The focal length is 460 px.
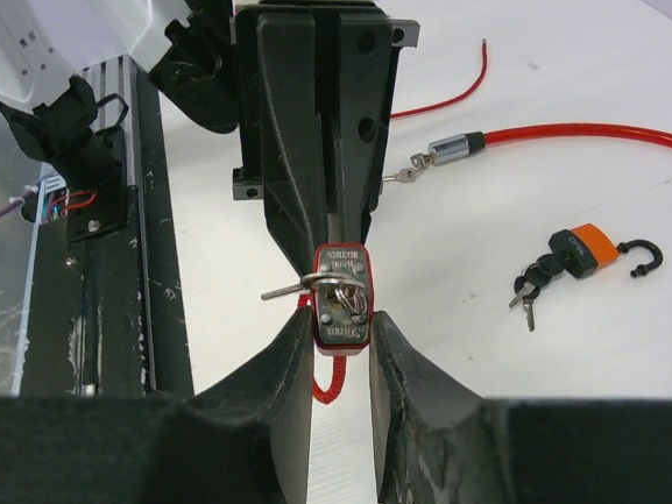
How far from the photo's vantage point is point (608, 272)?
405 mm

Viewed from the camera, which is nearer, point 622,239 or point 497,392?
point 497,392

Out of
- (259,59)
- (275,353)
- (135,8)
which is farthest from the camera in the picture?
(135,8)

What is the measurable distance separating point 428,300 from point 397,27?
0.271 metres

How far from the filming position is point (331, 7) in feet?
0.590

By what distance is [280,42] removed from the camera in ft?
0.565

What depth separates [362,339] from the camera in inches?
5.28

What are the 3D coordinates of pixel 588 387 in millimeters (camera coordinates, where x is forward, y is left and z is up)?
(350, -200, -107)

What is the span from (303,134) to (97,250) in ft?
1.397

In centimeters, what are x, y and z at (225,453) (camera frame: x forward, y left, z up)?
(4.8, 1.2, -2.2)

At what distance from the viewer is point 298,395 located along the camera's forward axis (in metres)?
0.105

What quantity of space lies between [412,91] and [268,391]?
0.579 m

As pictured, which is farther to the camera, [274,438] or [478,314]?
[478,314]

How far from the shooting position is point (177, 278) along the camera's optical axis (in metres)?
0.488

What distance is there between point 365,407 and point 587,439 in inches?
14.04

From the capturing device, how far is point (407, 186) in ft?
1.652

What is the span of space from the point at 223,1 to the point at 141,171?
393mm

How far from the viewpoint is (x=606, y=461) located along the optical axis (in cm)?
3.1

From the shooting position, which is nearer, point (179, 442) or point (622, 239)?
point (179, 442)

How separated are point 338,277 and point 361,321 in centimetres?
1.5

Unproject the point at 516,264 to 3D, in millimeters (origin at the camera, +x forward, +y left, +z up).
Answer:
(425, -170, -12)

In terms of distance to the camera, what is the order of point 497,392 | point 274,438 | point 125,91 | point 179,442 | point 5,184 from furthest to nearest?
1. point 125,91
2. point 5,184
3. point 497,392
4. point 274,438
5. point 179,442

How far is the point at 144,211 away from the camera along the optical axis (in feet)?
1.821
